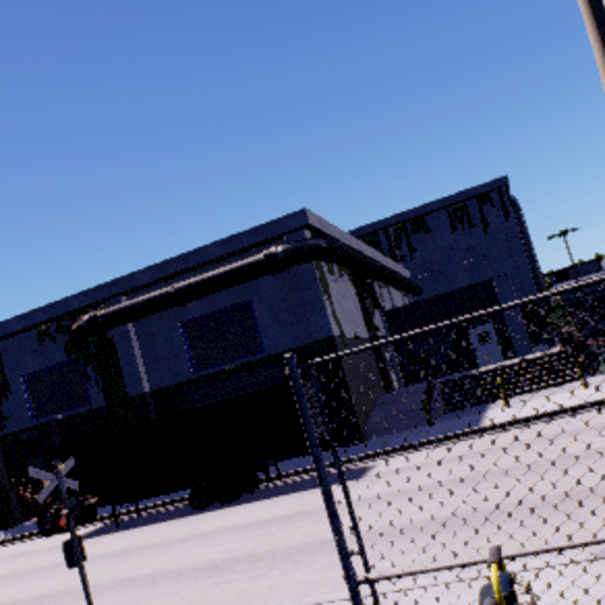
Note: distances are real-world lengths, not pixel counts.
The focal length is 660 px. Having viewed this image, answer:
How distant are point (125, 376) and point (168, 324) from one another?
11.2 feet

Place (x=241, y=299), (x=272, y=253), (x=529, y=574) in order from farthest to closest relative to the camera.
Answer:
(x=241, y=299), (x=272, y=253), (x=529, y=574)

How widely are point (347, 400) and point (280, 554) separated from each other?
52.4 feet

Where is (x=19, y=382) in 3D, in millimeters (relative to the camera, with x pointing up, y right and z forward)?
(-4390, -15378, 35120)

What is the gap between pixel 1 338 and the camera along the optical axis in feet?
115

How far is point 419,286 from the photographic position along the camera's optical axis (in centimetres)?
5713

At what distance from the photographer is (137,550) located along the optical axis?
18544mm

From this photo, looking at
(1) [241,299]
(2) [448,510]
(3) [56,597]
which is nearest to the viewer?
(2) [448,510]

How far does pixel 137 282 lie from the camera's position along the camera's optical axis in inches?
1257

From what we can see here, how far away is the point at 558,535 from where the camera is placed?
32.8 feet

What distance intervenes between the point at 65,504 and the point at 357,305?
30.0 m

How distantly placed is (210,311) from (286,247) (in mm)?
5472

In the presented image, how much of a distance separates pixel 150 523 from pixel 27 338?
16.0 m

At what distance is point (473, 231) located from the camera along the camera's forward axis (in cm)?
5782

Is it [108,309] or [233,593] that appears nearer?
[233,593]

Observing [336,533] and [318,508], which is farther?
[318,508]

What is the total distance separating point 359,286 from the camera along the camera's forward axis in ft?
130

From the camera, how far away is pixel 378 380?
125ft

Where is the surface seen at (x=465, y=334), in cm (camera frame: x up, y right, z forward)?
(-211, 1005, 4173)

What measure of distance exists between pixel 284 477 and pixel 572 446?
11.8 m

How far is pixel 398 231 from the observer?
196 feet

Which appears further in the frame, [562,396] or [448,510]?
[562,396]

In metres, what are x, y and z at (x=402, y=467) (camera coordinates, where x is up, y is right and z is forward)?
(-5.25, 3.15, 20.86)
